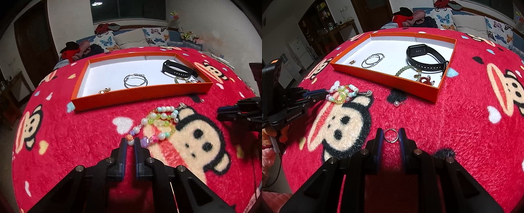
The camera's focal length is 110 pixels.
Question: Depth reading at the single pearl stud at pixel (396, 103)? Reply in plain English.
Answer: That's 150 millimeters.

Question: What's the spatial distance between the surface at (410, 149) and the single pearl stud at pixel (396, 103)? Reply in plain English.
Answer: Estimated: 78 millimeters.

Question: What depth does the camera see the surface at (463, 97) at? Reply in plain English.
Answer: About 137 millimeters.

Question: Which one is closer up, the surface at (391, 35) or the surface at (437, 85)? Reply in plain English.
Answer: The surface at (437, 85) sits closer.

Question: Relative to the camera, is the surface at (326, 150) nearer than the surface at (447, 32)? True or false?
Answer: true

